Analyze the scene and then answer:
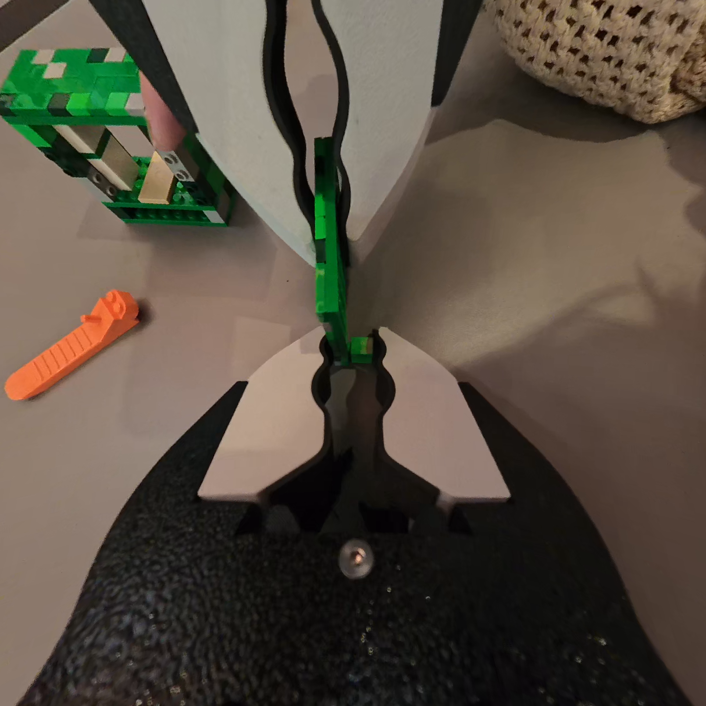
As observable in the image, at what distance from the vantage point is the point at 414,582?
47 millimetres

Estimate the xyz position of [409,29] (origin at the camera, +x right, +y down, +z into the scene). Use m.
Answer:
(0.012, -0.070, 0.064)

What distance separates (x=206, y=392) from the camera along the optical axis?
14.5cm

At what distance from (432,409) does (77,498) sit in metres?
0.165

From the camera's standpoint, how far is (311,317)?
15.3 centimetres

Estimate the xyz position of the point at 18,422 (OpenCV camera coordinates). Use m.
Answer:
(-0.165, 0.034, 0.146)

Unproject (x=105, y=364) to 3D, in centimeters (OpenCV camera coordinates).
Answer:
(-12.8, 0.6, 15.3)

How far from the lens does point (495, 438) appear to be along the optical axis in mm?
76

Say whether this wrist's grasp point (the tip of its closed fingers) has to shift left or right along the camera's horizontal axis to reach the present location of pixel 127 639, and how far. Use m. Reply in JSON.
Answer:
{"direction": "left", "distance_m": 0.032}

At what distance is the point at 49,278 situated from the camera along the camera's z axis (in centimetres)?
16.9

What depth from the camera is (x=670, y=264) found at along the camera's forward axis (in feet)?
0.484

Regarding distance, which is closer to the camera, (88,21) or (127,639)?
(127,639)

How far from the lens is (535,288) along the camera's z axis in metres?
0.149

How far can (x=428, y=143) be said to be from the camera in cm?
17.8

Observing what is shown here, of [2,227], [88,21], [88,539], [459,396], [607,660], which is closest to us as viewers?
[607,660]

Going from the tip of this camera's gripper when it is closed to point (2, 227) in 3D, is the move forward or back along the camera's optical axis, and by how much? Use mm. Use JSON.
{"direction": "forward", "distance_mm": 37}

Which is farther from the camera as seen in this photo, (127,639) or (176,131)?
(176,131)

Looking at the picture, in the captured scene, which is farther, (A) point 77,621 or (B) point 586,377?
(B) point 586,377

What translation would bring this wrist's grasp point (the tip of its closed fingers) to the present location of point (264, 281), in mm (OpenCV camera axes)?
(-48, -29, 16)

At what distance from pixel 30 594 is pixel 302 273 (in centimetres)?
18.4

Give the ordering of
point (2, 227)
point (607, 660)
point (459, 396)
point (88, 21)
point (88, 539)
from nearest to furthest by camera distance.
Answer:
1. point (607, 660)
2. point (459, 396)
3. point (88, 539)
4. point (2, 227)
5. point (88, 21)

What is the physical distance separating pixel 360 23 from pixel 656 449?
0.180 m

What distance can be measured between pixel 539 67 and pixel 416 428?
0.201 m

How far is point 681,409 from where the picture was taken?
129mm

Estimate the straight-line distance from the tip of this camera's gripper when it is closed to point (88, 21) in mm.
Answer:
337

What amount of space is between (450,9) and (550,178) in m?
0.140

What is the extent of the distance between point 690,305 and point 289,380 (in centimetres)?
19.0
